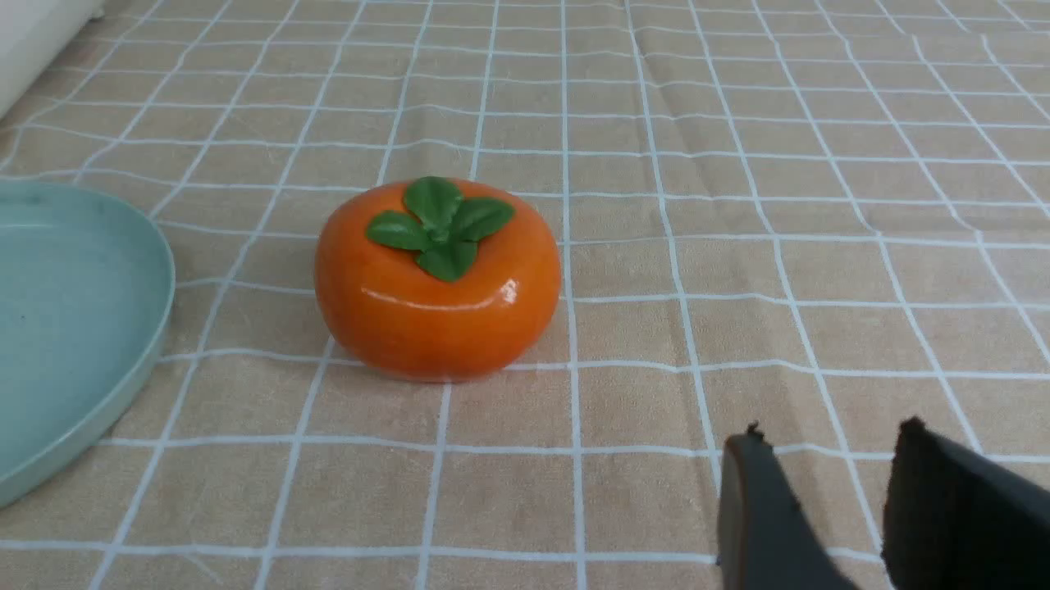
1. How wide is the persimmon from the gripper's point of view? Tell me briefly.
Approximately 3.4 inches.
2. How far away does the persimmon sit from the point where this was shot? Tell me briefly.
Looks like 9.6 inches.
